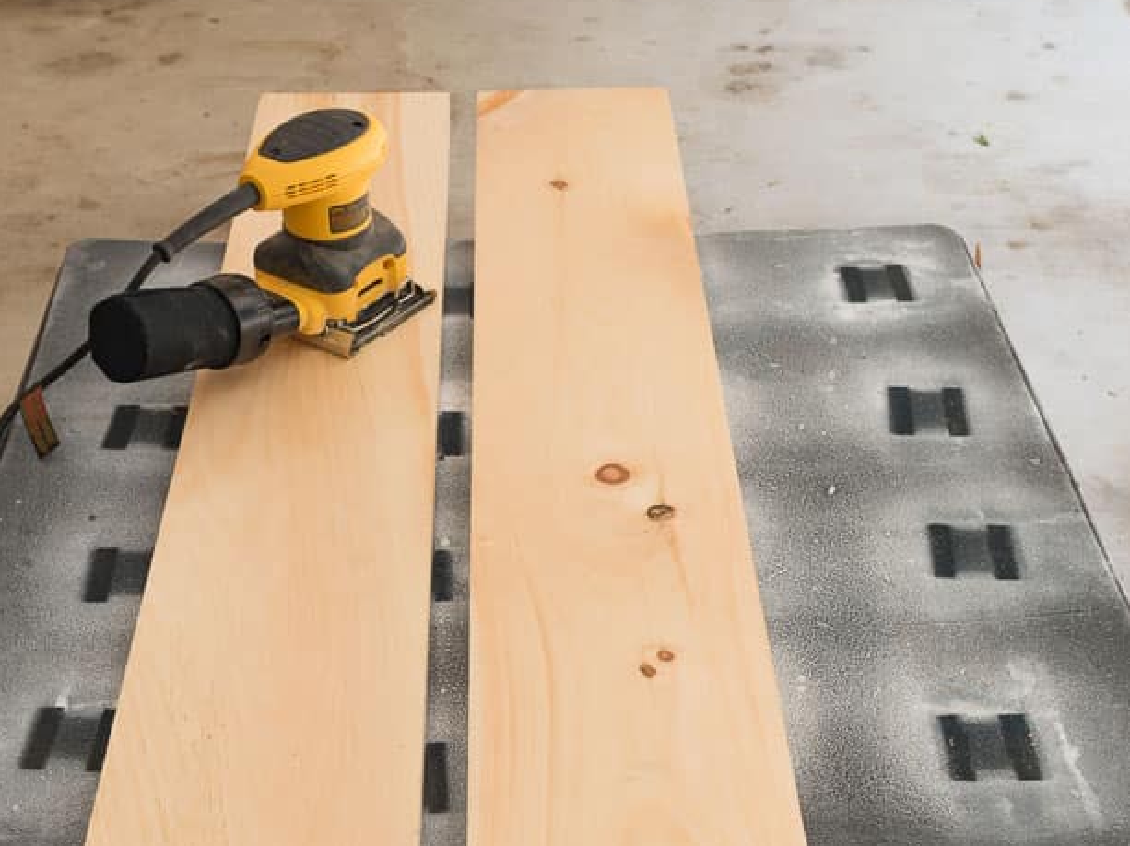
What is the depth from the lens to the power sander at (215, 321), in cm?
123.8
